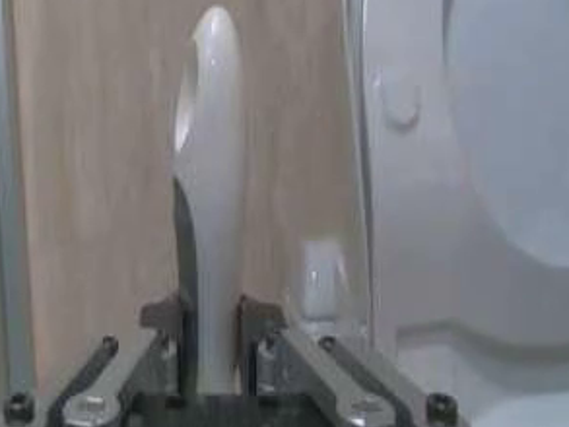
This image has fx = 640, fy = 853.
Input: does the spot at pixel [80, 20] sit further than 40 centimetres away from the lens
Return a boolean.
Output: true
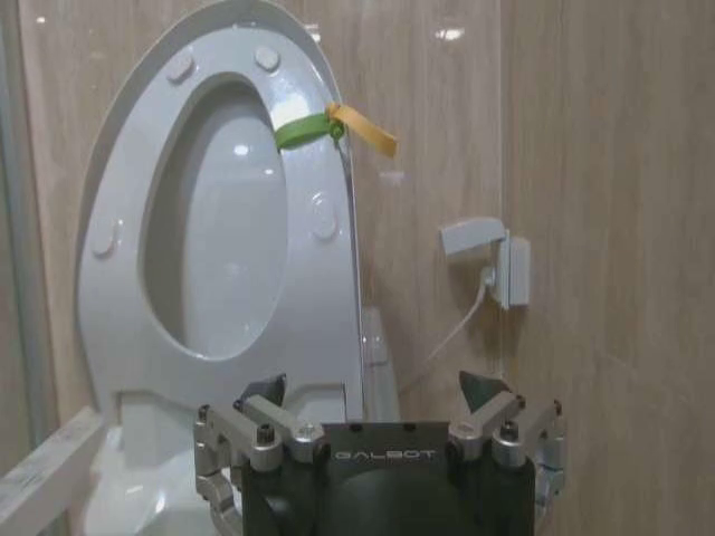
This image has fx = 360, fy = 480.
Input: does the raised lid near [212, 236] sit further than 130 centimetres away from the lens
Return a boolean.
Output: false
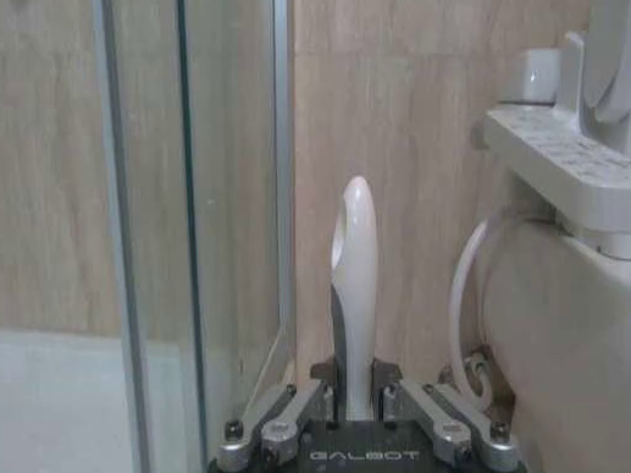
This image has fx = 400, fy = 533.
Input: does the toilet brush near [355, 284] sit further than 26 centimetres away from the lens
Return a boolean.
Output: false
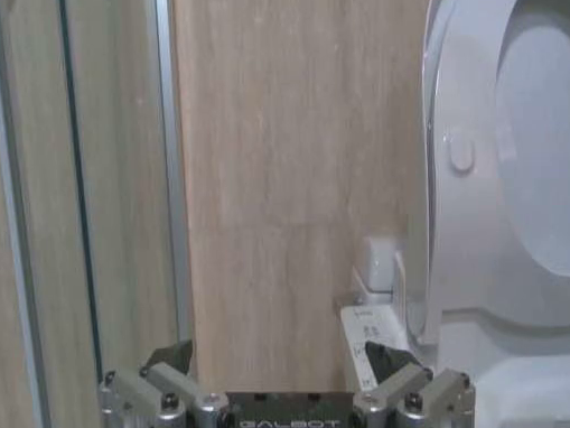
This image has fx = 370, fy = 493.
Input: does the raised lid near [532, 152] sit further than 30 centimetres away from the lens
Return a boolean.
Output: true
